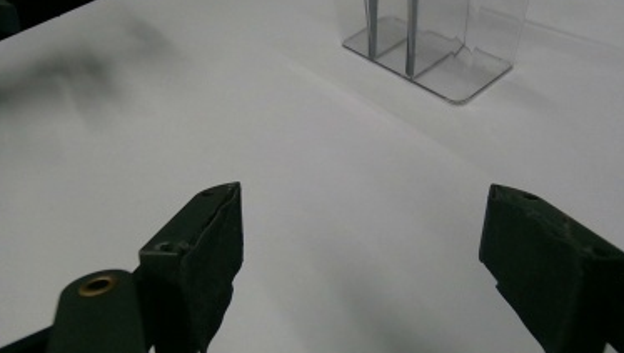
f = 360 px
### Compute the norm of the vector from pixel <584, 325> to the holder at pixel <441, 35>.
around 8.2 inches

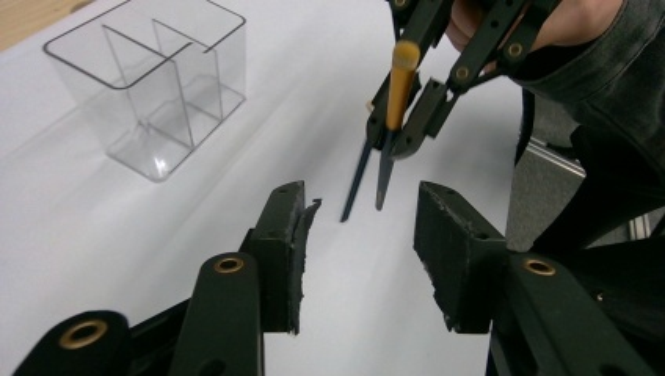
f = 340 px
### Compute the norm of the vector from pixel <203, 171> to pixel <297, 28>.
around 9.2 inches

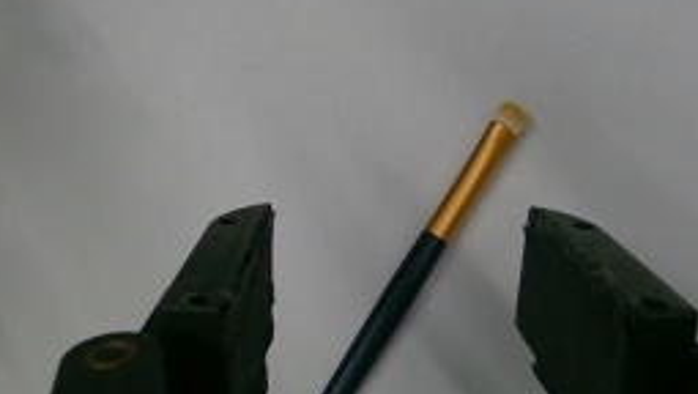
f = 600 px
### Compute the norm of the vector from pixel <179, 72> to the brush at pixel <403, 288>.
around 4.2 inches

